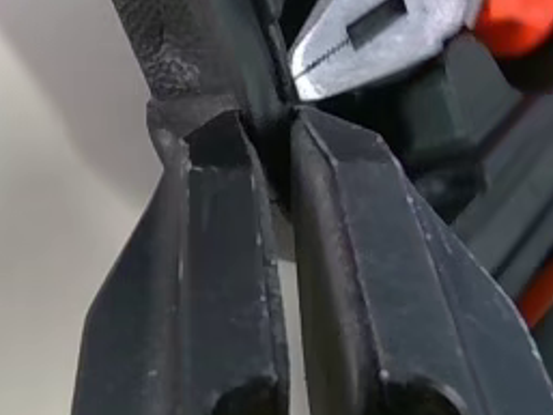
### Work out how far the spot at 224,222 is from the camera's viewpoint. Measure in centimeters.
About 7.3 centimeters.

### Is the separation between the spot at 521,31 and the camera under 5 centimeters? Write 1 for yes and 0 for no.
0

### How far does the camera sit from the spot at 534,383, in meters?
The camera is 0.066 meters from the spot at 534,383.

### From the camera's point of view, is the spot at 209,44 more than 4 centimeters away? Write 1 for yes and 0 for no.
1

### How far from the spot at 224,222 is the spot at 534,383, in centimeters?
roughly 2.7 centimeters

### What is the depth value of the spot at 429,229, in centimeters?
The depth is 7.6 centimeters.

